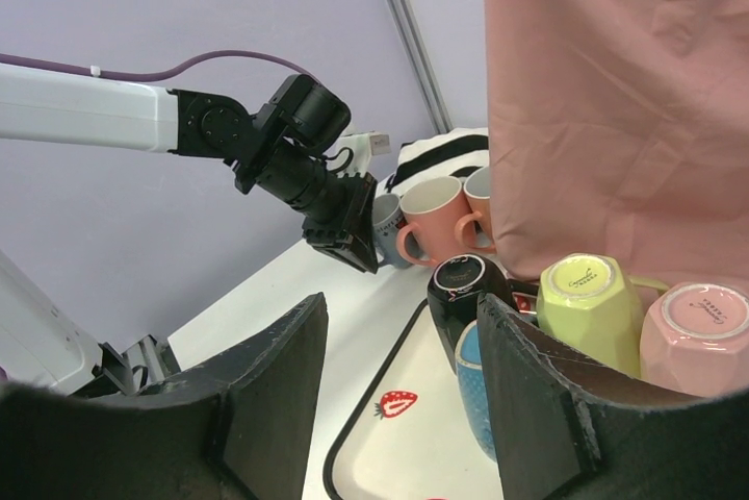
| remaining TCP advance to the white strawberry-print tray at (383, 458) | 29 mm |
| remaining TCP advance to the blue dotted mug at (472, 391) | 46 mm |
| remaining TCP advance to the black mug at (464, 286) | 133 mm |
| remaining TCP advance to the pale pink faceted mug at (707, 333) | 46 mm |
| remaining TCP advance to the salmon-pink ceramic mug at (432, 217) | 284 mm |
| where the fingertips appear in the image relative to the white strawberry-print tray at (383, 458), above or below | above |
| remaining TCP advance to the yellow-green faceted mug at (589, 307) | 86 mm |
